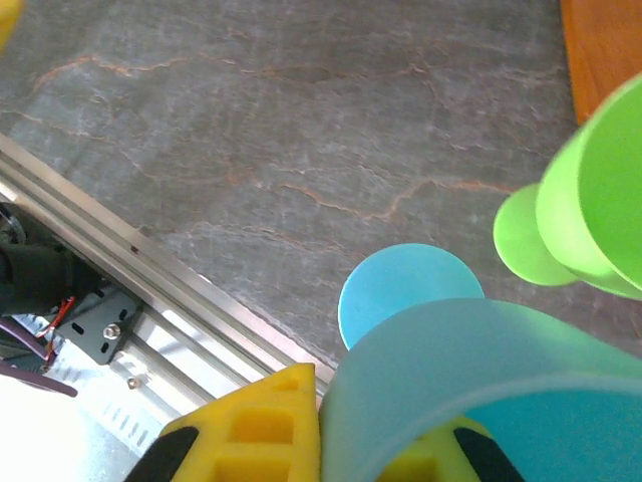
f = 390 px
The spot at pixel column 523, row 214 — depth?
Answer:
It's 285 mm away.
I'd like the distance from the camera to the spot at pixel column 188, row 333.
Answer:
Estimated at 347 mm.
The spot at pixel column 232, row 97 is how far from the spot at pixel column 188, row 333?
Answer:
My estimate is 215 mm.
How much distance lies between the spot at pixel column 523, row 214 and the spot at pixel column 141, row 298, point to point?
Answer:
~331 mm
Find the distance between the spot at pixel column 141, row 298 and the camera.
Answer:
About 361 mm.
